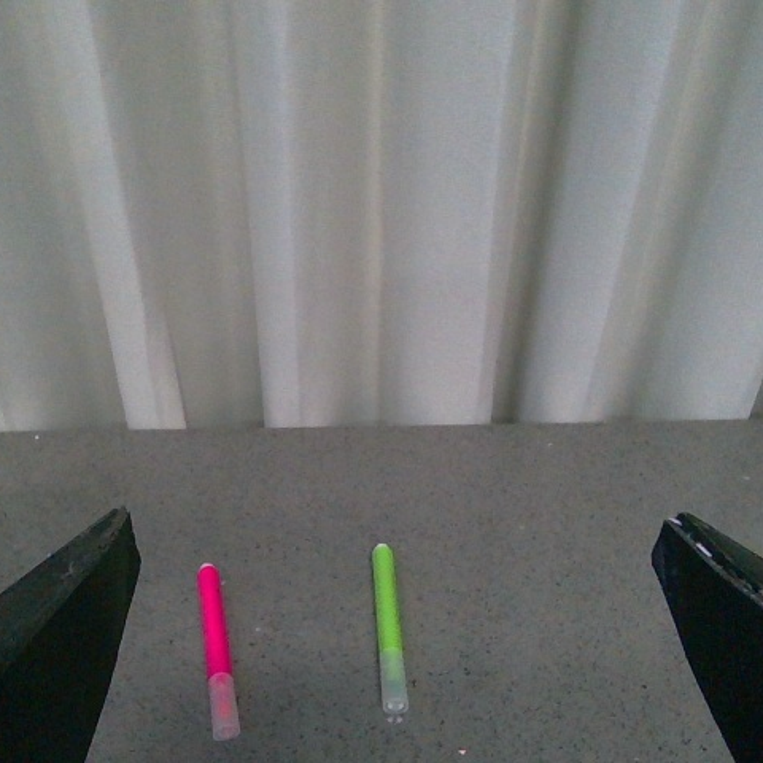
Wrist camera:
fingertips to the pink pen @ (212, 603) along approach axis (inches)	8.9
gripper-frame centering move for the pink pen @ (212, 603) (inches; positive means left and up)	[+3.7, -10.8]
